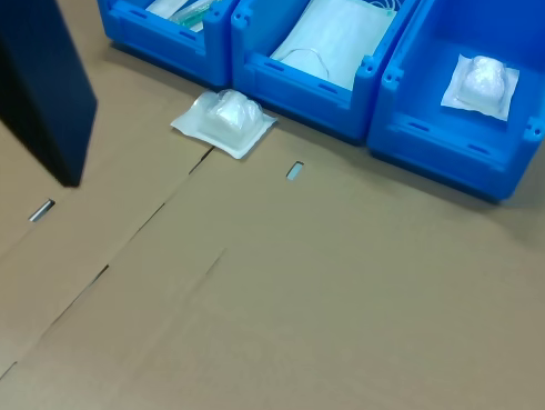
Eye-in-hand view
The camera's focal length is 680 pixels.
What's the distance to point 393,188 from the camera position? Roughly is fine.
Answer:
0.67 metres
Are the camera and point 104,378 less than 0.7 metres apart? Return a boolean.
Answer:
true
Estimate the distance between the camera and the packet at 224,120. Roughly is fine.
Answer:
0.67 metres
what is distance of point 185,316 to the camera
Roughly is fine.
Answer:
0.56 metres
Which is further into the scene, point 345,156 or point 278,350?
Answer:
point 345,156
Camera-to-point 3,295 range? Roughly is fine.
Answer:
0.55 metres
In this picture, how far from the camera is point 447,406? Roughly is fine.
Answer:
0.53 metres
